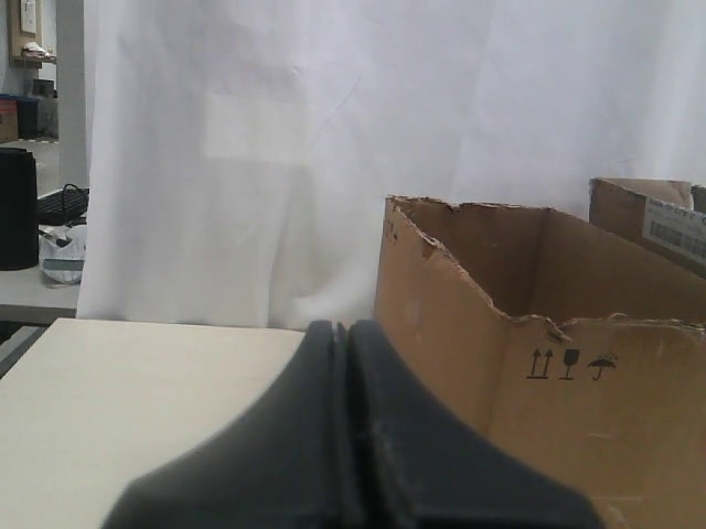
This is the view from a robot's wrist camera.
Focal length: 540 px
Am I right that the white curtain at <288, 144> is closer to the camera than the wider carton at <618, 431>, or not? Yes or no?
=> no
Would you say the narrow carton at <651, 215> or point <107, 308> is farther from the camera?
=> I'd go with point <107, 308>.
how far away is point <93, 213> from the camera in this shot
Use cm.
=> 63.1 cm or so.
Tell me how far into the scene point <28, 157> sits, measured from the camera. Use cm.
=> It's about 81.1 cm away.
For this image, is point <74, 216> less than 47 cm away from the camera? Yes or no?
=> no
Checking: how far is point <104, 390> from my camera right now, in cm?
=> It's about 53.9 cm away.
